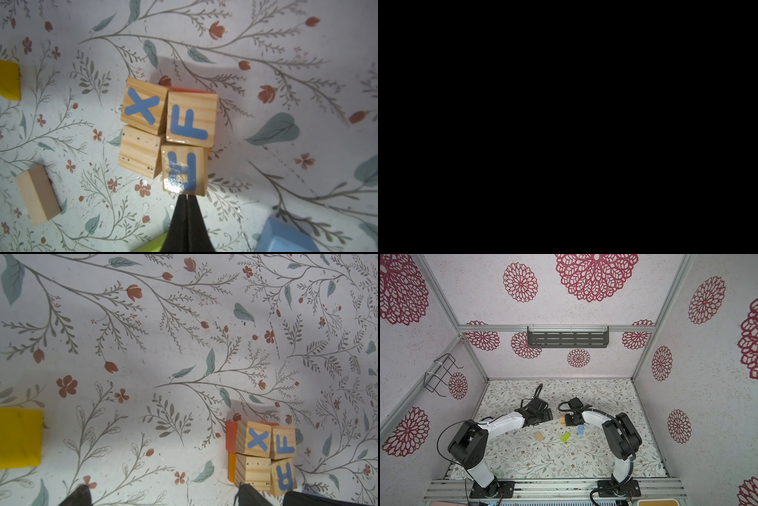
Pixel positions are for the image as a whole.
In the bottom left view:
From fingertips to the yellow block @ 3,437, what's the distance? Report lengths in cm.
11 centimetres
